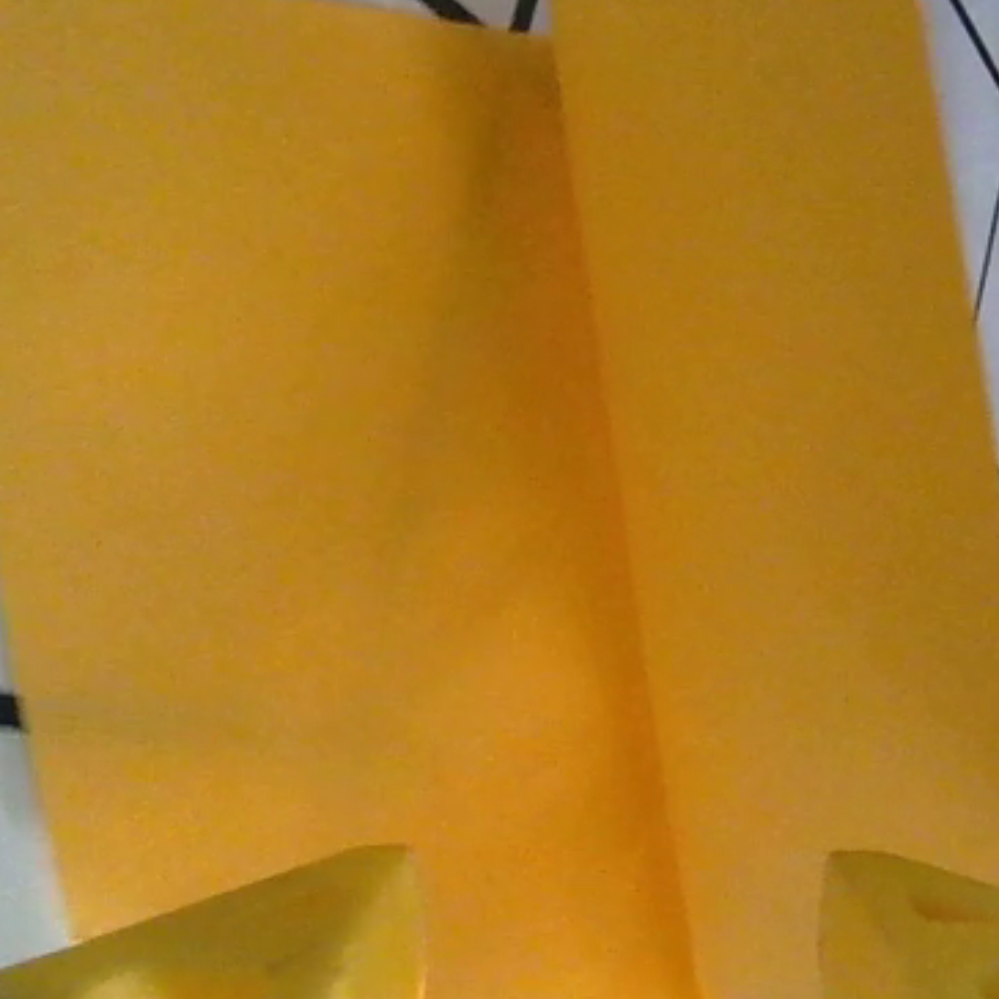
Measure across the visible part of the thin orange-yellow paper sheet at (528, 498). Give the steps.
Real size ≈ 10.7 cm
Edge pixels: (0, 586), (986, 422)
Apparent size = √((986 − 0)² + (586 − 422)²) = 1000 px
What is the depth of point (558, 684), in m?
0.176
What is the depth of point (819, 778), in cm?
14.3
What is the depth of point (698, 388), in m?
0.147
